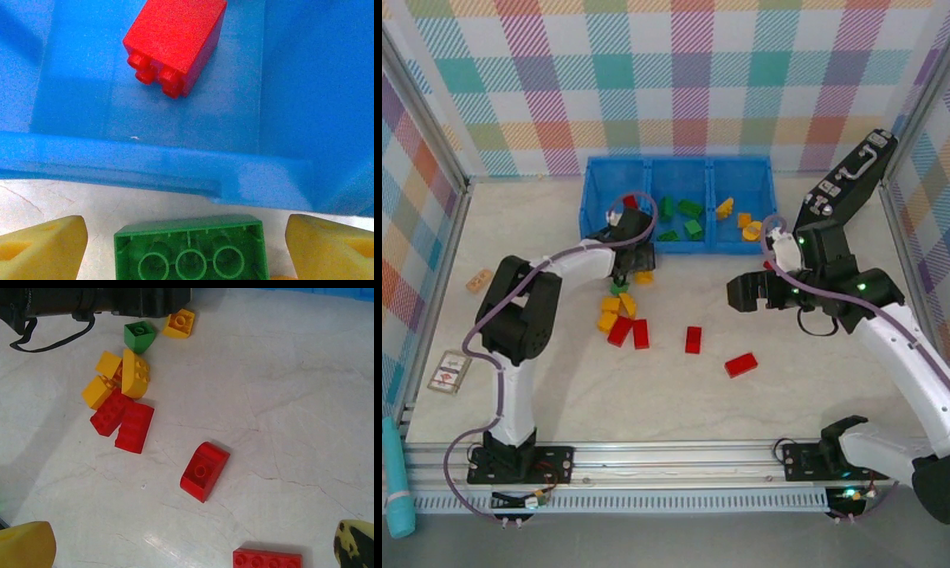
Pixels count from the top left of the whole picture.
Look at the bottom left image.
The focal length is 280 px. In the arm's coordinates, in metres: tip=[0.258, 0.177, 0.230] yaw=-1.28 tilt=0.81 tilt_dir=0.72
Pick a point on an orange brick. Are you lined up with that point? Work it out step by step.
Orange brick: at (180, 323)
Where the gripper would land if it went straight down: (280, 514)
Error right in the image ≈ -0.104 m
Error up in the image ≈ 0.243 m
Image right, in the arm's axes = (cos(yaw), sin(yaw)) = (cos(-1.28), sin(-1.28)) = (0.287, -0.958)
Image up, in the arm's axes = (-sin(yaw), cos(yaw)) = (0.958, 0.287)
Move = error right × image right + error up × image up = -0.104 × (0.287, -0.958) + 0.243 × (0.958, 0.287) = (0.203, 0.169) m
New position = tip + move = (0.258, 0.177) + (0.203, 0.169) = (0.461, 0.346) m
Distance to move = √(0.203² + 0.169²) = 0.264 m
Lined up (within 0.02 m)? 0.264 ≥ 0.02, so no
